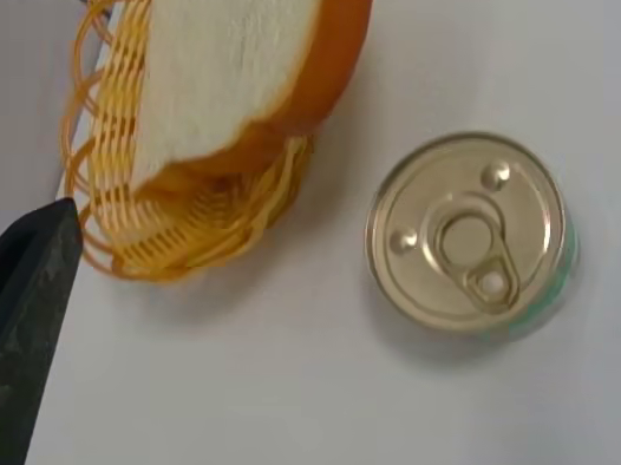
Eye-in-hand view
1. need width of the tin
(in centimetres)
6.8 cm
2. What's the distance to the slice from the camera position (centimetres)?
24.9 cm
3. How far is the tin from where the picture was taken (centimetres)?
24.5 cm
